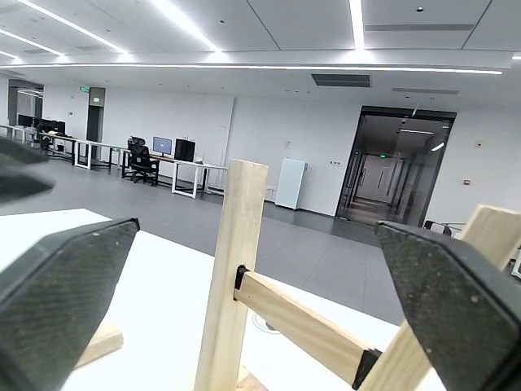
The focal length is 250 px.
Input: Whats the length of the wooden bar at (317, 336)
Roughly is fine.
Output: About 4 in.
